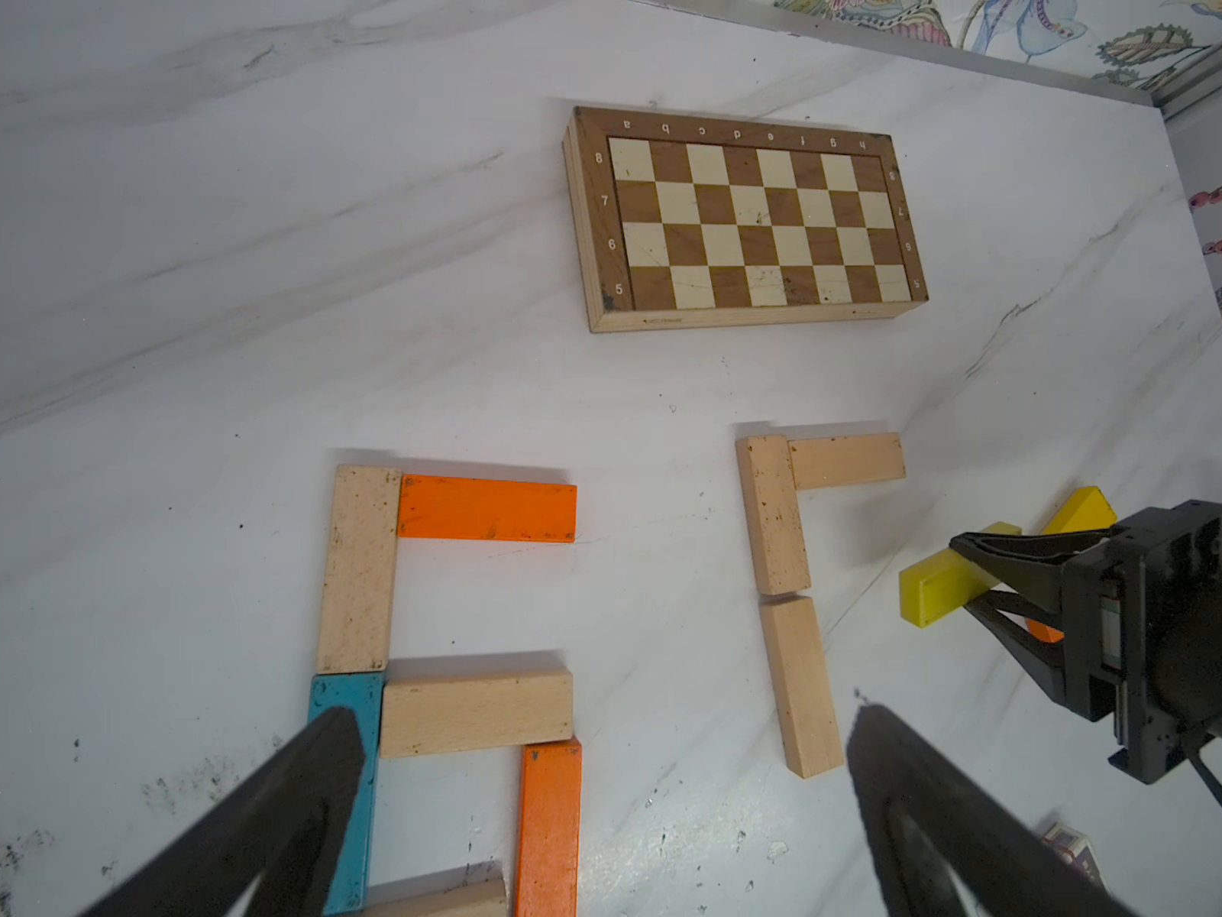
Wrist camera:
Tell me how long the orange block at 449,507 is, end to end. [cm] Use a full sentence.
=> Along its longest axis, the orange block at 449,507 measures 8.8cm.
